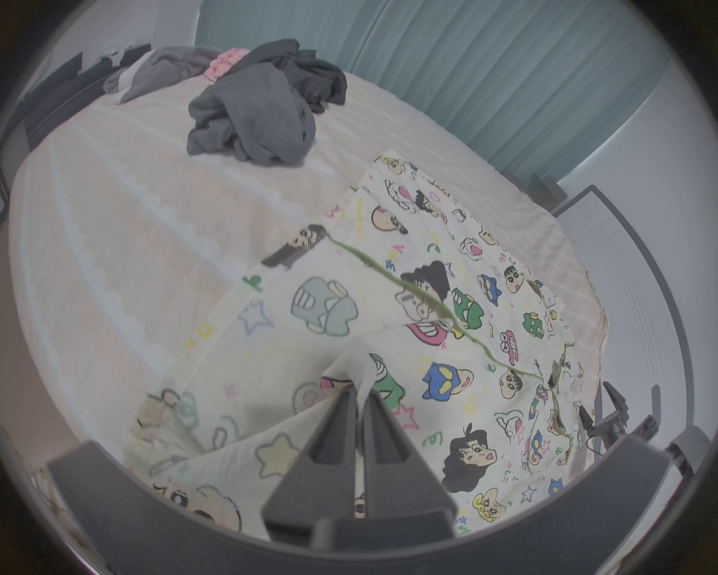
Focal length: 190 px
### Let me know the depth of pixel <514, 182>. Measure in mm. Number only.
1055

### At what distance from the camera does pixel <294, 306> appear, in mm? Number only.
126

### Checking: how far is pixel <511, 331> from my camera right now, in mm? Number only.
221

### Who is nearer to the camera, pixel <418, 379> or pixel <369, 152>?
pixel <418, 379>

### What's the distance between pixel <294, 306> and pixel <511, 331>, in mm? Number only.
274

